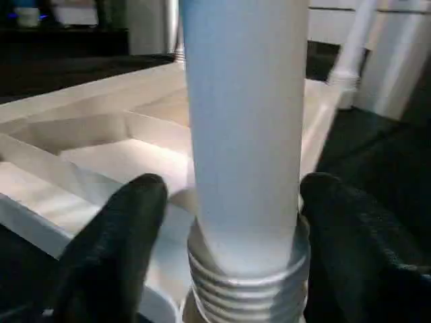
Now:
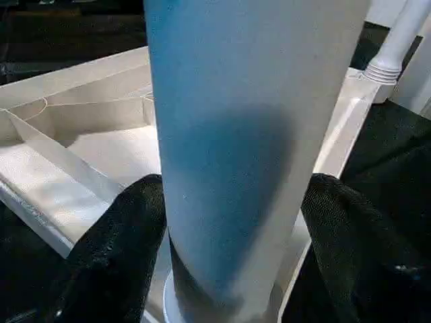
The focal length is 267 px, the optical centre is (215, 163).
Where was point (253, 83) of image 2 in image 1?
out of view
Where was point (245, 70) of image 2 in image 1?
out of view
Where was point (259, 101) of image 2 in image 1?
out of view
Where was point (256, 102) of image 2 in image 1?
out of view
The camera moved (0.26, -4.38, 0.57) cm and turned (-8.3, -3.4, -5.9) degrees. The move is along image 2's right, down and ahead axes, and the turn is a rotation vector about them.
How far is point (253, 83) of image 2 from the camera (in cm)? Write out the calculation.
In image 1: out of view, so can't triangulate
Depth by eye ≈ 5.0 cm
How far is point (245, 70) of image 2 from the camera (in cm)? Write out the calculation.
In image 1: out of view, so can't triangulate
Depth by eye ≈ 4.9 cm
